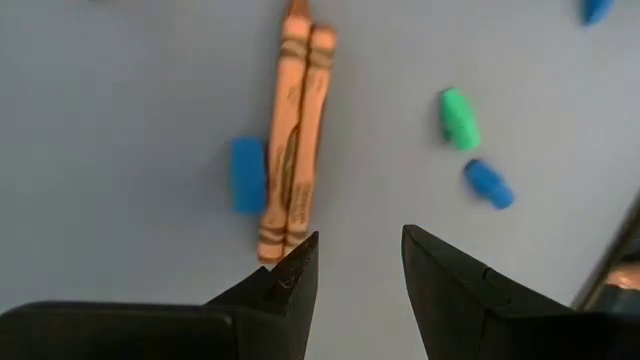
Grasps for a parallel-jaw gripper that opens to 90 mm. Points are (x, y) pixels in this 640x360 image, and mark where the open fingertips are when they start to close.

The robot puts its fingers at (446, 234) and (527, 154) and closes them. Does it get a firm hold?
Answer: Yes

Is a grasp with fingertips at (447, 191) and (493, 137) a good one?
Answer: No

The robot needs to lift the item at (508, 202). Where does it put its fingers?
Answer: [[458, 208], [505, 159]]

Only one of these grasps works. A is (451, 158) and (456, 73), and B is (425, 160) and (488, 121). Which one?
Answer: B

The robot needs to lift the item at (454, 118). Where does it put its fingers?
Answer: [[399, 134], [503, 107]]

